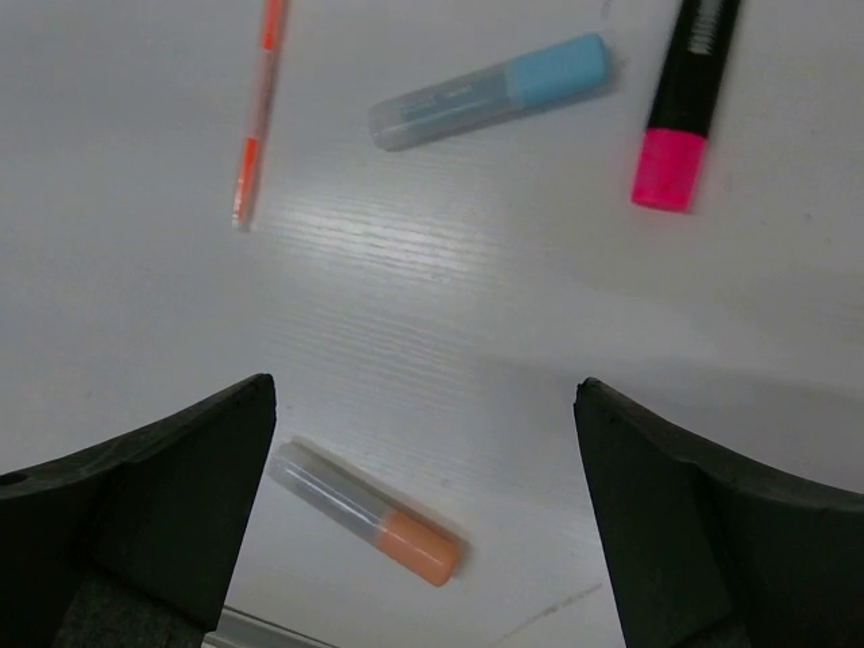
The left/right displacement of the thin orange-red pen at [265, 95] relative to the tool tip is 3.8 in left.
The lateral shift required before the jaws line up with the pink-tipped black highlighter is 4.4 in right.
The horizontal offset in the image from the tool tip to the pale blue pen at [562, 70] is 2.3 in right.
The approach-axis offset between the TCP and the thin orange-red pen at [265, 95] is 8.0 in.
